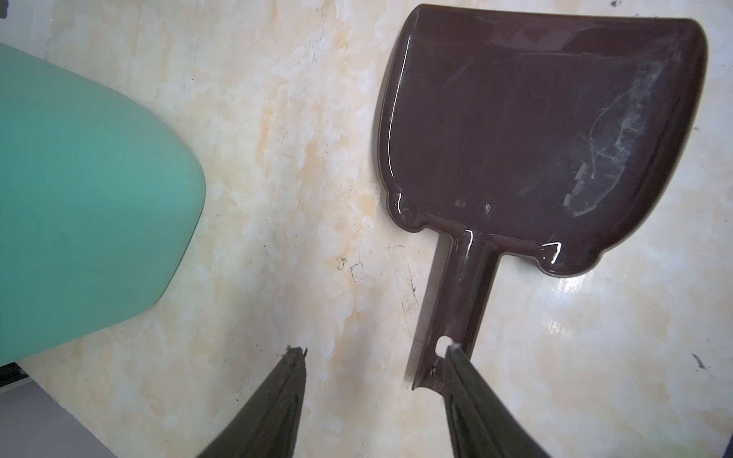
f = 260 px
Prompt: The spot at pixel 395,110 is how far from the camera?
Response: 0.189 meters

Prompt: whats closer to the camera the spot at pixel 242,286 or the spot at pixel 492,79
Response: the spot at pixel 492,79

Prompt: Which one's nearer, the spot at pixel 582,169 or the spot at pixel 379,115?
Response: the spot at pixel 582,169

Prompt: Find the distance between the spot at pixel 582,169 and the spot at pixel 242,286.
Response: 0.273 meters

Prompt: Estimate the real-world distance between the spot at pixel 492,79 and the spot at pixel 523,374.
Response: 0.184 meters

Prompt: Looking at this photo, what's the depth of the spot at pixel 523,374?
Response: 0.168 meters

